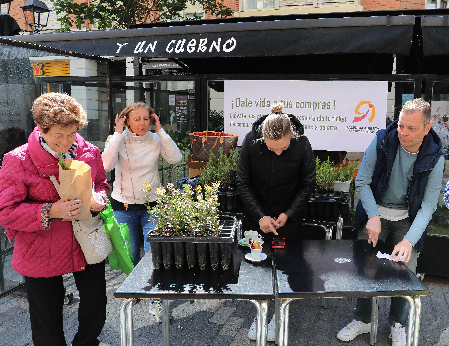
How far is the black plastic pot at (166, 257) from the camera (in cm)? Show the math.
Opposite edges: (166, 241), (167, 269)
True size parallel to the image plane ≈ 15.7 cm
Size in the image = √((167 − 166)² + (269 − 241)²) = 28 px
Focal length ≈ 360 px
Distance = focal length × true size ÷ size in the image = 360 × 15.7 ÷ 28 = 201.9 cm
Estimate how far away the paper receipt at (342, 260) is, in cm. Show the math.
Opposite edges: (334, 260), (351, 260)
True size parallel to the image plane ≈ 10.7 cm
Size in the image = 351 − 334 = 17 px
Distance = focal length × true size ÷ size in the image = 360 × 10.7 ÷ 17 = 226.6 cm
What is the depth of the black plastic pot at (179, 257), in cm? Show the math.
Opposite edges: (178, 242), (178, 269)
True size parallel to the image plane ≈ 15.5 cm
Size in the image = 269 − 242 = 27 px
Distance = focal length × true size ÷ size in the image = 360 × 15.5 ÷ 27 = 206.7 cm
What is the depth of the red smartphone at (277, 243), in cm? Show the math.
Opposite edges: (271, 243), (284, 243)
True size parallel to the image plane ≈ 9.0 cm
Size in the image = 284 − 271 = 13 px
Distance = focal length × true size ÷ size in the image = 360 × 9.0 ÷ 13 = 249.2 cm
